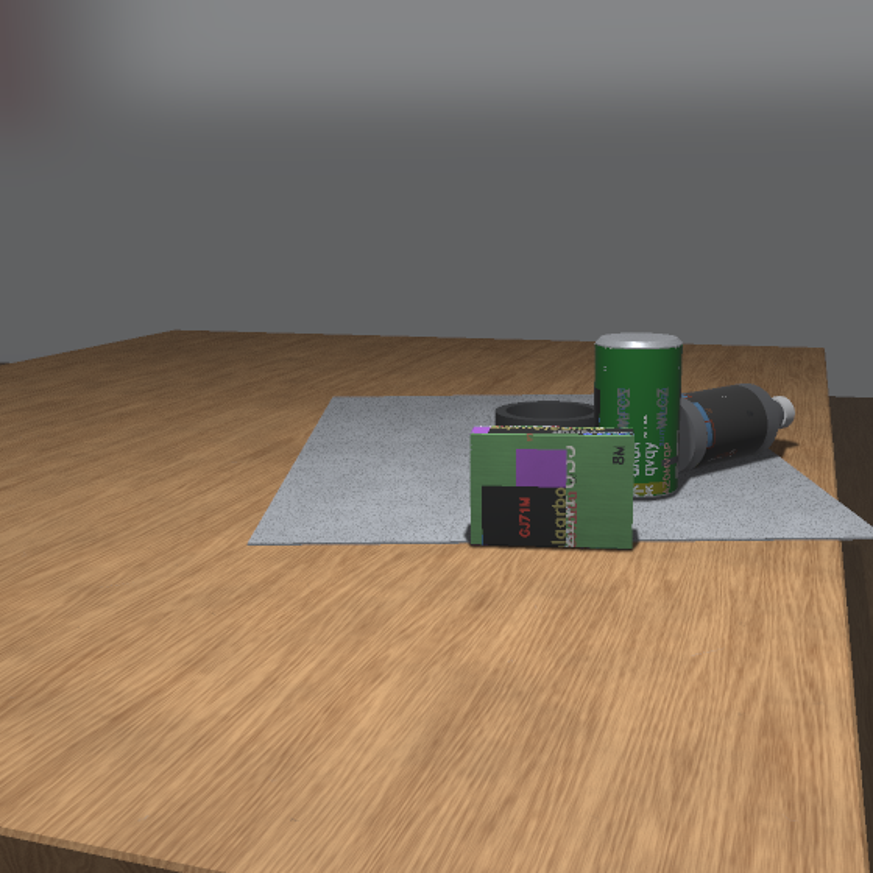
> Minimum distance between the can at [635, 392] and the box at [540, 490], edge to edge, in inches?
3.6
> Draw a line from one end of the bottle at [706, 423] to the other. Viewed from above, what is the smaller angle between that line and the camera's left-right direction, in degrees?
38
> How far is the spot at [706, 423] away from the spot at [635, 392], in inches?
4.4
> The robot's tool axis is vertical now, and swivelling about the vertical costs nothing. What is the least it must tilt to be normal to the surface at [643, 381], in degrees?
90
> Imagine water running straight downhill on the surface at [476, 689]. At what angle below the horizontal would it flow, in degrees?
0
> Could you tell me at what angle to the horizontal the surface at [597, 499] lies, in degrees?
90
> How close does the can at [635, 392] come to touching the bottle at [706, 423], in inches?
1.1
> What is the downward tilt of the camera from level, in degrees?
12
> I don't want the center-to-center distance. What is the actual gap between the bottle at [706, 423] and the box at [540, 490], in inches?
6.7
